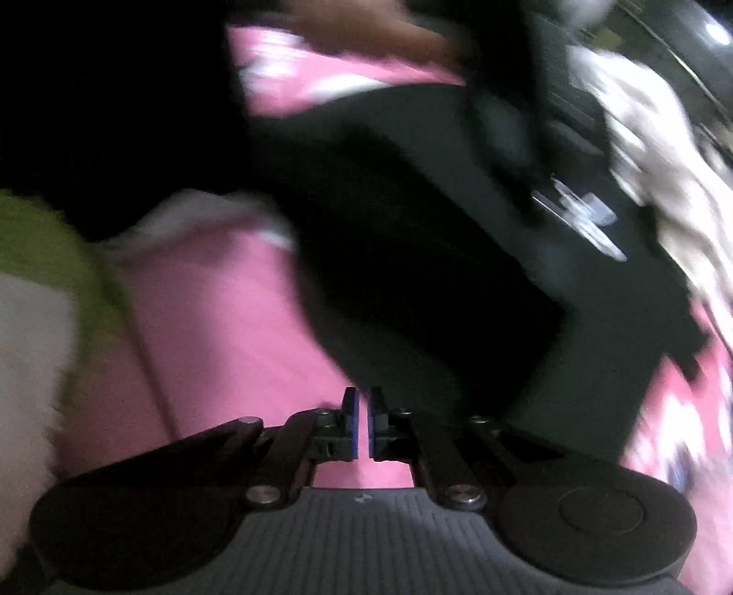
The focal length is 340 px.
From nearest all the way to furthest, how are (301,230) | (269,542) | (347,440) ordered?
1. (269,542)
2. (347,440)
3. (301,230)

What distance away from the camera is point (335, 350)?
21.0 centimetres

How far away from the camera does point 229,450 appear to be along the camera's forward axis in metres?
0.071

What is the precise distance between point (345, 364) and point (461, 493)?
0.512 ft

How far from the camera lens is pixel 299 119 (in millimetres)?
266

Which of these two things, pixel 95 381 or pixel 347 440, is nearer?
pixel 347 440

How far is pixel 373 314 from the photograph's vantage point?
225mm

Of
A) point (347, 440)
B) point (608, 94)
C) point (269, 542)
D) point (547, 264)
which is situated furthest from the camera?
point (608, 94)

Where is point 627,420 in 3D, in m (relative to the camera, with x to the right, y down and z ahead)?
(0.267, 0.108, 0.261)

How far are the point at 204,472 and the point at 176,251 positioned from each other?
18.1 centimetres

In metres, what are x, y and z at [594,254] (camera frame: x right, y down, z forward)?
(0.254, -0.067, 0.315)

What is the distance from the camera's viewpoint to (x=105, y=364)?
0.530 ft

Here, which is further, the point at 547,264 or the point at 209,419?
the point at 547,264

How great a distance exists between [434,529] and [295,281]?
18.8 centimetres

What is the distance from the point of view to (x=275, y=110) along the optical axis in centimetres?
26.2

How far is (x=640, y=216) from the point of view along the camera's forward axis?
0.384 meters

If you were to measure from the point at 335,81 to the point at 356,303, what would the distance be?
0.256 metres

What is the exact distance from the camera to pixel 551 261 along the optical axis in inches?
11.36

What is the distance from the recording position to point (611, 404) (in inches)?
10.06

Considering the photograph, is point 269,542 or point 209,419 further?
point 209,419

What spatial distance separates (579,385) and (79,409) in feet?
1.219

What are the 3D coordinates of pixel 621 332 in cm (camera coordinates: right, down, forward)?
(27.1, 2.0, 28.9)

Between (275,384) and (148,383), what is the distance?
0.079m
